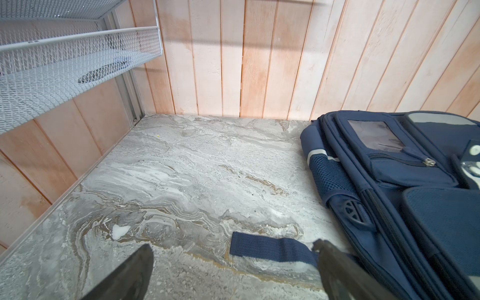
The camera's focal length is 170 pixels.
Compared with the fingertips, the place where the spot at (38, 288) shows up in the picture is lower.
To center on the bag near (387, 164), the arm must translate right.
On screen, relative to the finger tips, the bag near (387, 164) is higher.
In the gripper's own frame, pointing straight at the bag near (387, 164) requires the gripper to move down.
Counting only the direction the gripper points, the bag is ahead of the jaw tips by 0.136m.
